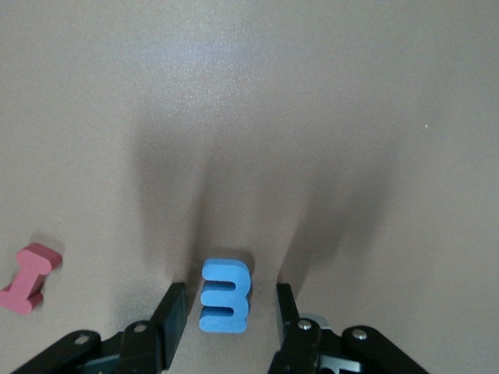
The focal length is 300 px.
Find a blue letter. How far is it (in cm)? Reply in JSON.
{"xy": [228, 284], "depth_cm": 15.6}
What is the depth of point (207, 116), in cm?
14.0
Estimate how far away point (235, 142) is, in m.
0.143
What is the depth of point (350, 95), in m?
0.143
